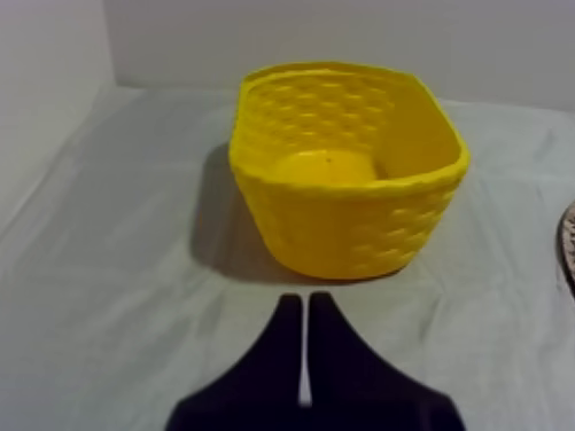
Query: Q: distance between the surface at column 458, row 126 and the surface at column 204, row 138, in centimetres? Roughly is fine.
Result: About 36 cm.
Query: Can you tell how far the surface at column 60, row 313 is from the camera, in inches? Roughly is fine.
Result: About 14 in.
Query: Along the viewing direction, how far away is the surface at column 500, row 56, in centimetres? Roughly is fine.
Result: About 62 cm.
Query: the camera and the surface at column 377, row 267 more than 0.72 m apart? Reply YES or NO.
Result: NO.
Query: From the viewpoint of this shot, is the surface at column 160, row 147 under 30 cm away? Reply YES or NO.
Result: NO.
